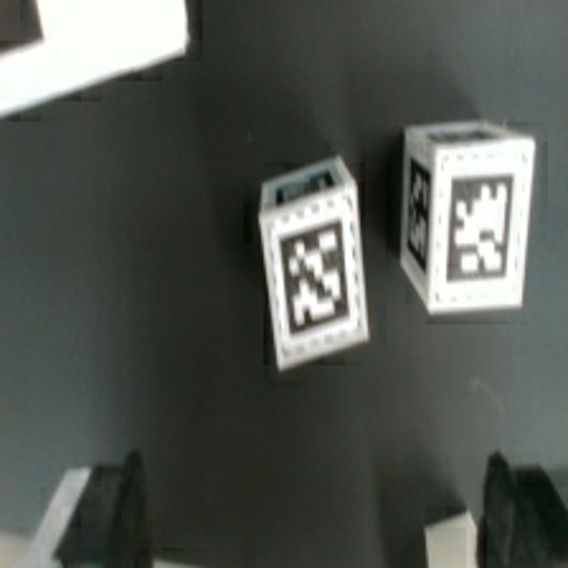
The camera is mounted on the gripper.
The actual distance between the spot at pixel (x=277, y=249) and the spot at pixel (x=290, y=323) is close to 15 millimeters.
A string stretched from the spot at pixel (x=257, y=295) to the spot at pixel (x=358, y=389) would measure 48 millimeters.
Checking the spot at pixel (x=475, y=181) against the spot at pixel (x=358, y=389), the one with less depth is the spot at pixel (x=475, y=181).
